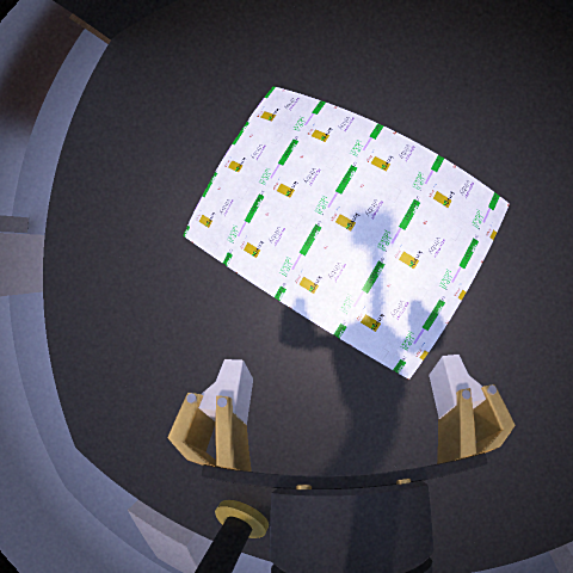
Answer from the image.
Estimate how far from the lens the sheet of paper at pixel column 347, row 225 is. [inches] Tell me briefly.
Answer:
Approximately 9 inches.
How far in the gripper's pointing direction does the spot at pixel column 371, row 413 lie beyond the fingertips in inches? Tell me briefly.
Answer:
The spot at pixel column 371, row 413: 1 inch.
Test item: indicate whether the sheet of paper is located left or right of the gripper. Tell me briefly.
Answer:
The sheet of paper? right.
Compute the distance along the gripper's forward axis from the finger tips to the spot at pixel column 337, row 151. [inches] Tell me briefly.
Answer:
8 inches or so.
